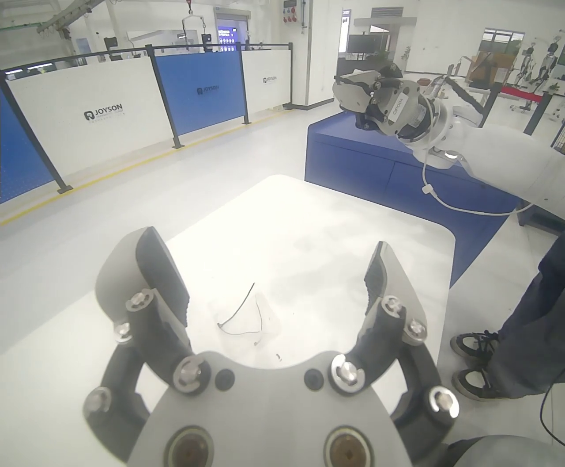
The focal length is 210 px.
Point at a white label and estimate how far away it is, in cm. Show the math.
Position in the image: (403, 97)
Opposite edges: (391, 120), (405, 94)
Span in the image = sqrt((405 - 391)^2 + (120 - 94)^2) = 30 px
Physical span: about 3.8 cm
Distance = focal length * physical span / span in the image = 210 * 3.8 / 30 = 26.6 cm
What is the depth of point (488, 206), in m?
0.513
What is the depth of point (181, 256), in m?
0.497
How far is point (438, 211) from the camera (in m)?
0.603
